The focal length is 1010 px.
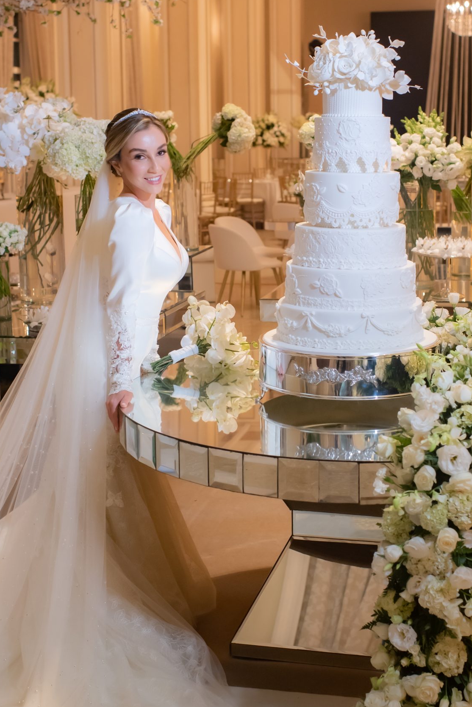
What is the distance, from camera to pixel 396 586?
2.72 meters

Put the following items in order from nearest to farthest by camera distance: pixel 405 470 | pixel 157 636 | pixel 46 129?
pixel 405 470 → pixel 157 636 → pixel 46 129

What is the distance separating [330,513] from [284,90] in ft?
51.5

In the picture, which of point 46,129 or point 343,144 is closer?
point 343,144

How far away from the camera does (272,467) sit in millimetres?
2618

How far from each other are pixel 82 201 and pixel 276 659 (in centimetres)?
257

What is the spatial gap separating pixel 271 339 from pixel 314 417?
1.47 ft

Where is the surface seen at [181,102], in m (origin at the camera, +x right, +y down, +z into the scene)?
(-0.81, -3.74, 14.99)

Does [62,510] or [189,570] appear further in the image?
[189,570]

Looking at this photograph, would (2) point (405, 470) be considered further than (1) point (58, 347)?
No

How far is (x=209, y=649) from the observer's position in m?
3.24

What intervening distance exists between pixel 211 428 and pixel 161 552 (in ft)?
2.65

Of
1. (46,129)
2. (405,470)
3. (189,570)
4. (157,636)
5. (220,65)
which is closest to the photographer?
(405,470)

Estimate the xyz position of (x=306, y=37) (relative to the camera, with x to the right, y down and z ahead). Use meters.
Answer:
(1.41, -6.35, 20.03)

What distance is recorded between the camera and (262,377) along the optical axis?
3318 mm

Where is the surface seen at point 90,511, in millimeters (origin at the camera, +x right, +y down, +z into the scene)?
(-451, 490, 3144)

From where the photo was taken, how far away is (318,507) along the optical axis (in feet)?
11.0

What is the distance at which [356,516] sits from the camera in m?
3.19

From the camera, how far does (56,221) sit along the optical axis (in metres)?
5.02

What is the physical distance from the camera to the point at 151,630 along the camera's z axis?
10.3 feet

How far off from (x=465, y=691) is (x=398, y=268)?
129 centimetres

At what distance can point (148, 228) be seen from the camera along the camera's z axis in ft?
10.8

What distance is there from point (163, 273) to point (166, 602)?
1108mm
